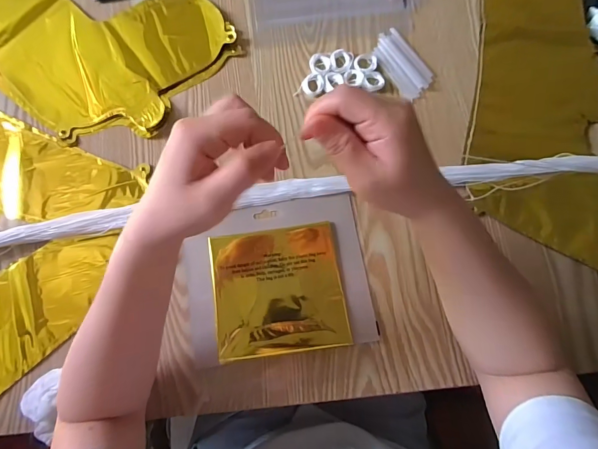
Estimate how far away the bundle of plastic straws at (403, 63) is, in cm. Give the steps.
Endpoints: (379, 34), (421, 93)
True span ≈ 8.8 cm
Span in the image = √((421 − 379)² + (93 − 34)²) = 72 px
Focal length ≈ 370 px
Distance = focal length × true span / span in the image = 370 × 8.8 / 72 = 45.2 cm
